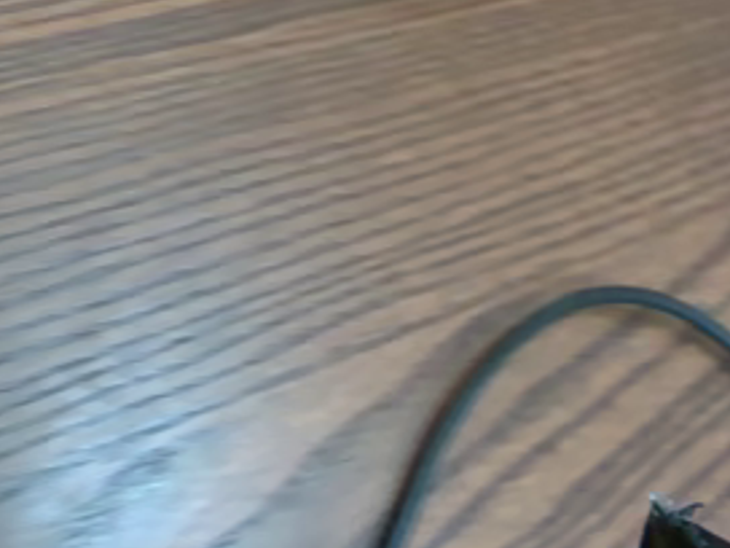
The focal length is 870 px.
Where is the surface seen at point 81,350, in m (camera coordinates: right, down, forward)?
(-0.054, 0.015, 0.160)

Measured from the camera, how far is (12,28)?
7.05 inches

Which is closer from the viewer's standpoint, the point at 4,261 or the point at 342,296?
the point at 4,261

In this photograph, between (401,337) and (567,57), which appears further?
(567,57)

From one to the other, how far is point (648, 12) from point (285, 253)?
14.6cm

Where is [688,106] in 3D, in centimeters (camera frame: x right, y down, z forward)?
(8.8, -4.7, 25.7)

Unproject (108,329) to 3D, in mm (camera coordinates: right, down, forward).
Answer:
(-50, 11, 164)

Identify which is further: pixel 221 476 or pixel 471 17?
pixel 471 17

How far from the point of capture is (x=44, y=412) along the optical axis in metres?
0.15

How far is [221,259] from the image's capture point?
17.9 centimetres

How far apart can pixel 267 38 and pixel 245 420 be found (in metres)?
0.09

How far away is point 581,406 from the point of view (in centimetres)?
20.2

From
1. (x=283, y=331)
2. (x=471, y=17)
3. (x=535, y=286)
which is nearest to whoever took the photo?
(x=283, y=331)

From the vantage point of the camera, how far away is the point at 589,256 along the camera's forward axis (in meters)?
0.22

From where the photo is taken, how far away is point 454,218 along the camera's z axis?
20.8 centimetres

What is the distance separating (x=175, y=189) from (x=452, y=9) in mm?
97

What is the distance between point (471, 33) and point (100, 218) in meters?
0.12

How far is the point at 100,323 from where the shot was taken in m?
0.16

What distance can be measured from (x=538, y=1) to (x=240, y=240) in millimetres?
121

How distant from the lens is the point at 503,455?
18.9 cm

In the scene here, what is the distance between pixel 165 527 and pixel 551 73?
0.511 feet

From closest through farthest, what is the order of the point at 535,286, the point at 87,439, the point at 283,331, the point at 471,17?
the point at 87,439 → the point at 283,331 → the point at 535,286 → the point at 471,17

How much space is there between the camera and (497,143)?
0.731ft
